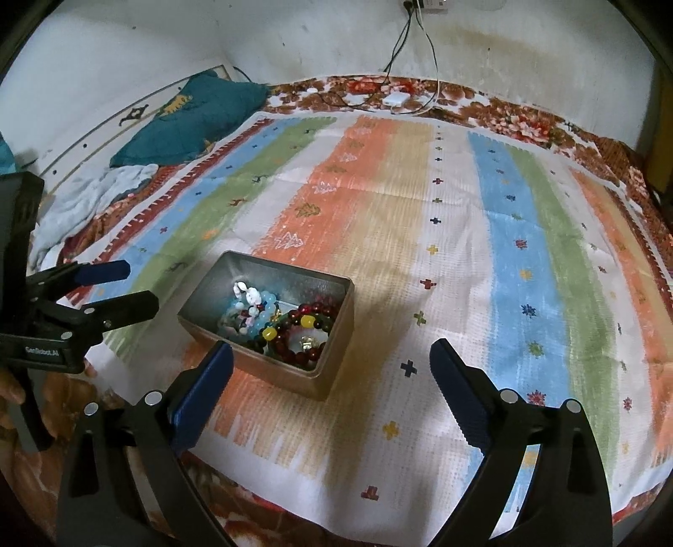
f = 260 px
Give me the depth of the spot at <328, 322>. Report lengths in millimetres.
Somewhere near 239 millimetres.
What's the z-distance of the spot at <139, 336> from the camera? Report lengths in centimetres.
Depth: 25.4 centimetres.
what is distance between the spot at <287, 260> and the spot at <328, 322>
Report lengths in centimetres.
About 12.1 centimetres apart.
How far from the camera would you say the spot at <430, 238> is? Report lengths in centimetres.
Maybe 33.2 centimetres.
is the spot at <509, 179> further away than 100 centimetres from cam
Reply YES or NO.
NO
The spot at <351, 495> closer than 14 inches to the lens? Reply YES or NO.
YES
